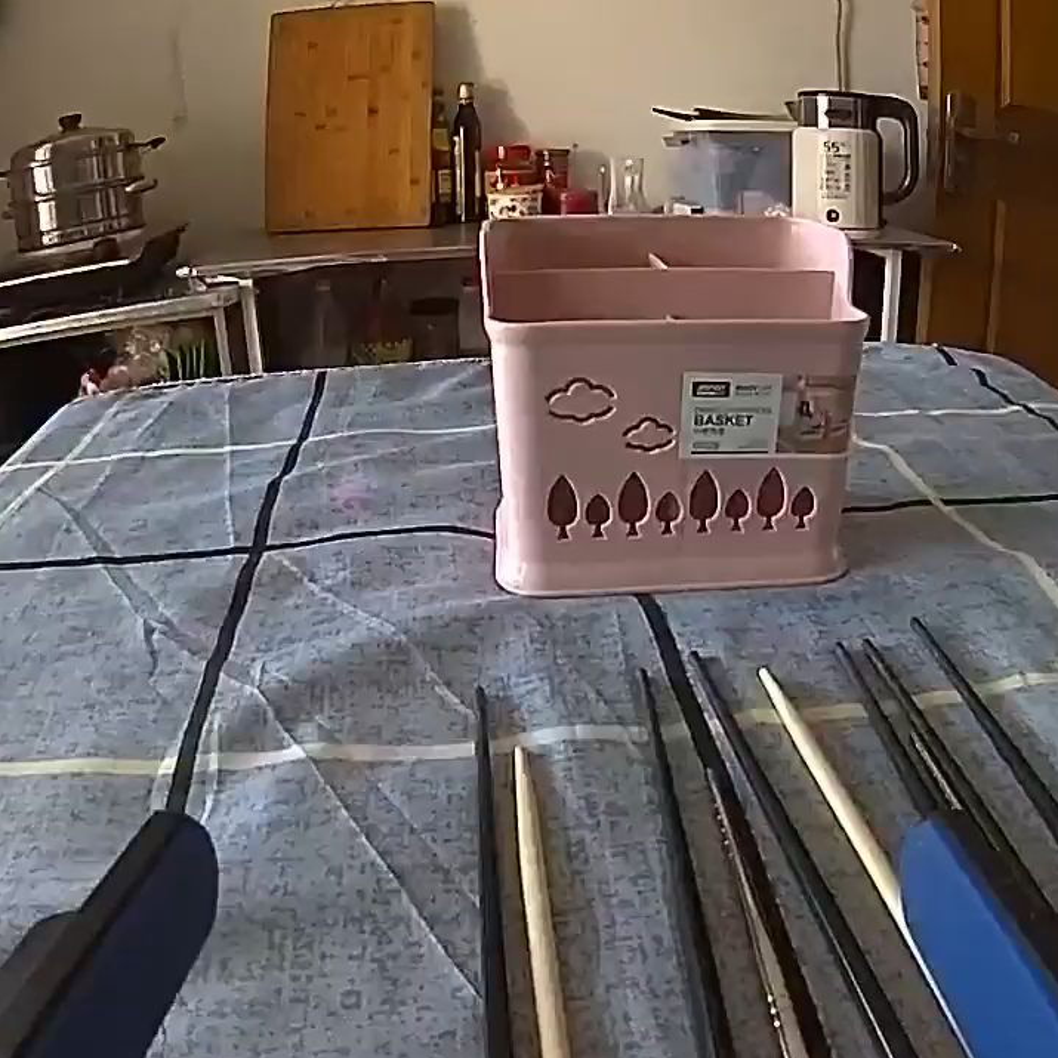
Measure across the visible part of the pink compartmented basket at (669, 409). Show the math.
True size: about 13.9 cm
Edge pixels: (495, 409), (854, 392)
Apparent size = sqrt((854 - 495)^2 + (409 - 392)^2) = 359 px
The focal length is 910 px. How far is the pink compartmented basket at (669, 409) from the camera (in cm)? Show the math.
Distance from the camera = focal length * true size / apparent size = 910 * 13.9 / 359 = 35.2 cm
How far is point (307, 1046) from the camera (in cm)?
17.7
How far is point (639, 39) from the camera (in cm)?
153.5
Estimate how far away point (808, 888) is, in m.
0.218
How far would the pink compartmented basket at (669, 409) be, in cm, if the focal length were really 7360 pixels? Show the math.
Distance from the camera = focal length * true size / apparent size = 7360 * 13.9 / 359 = 285.0 cm
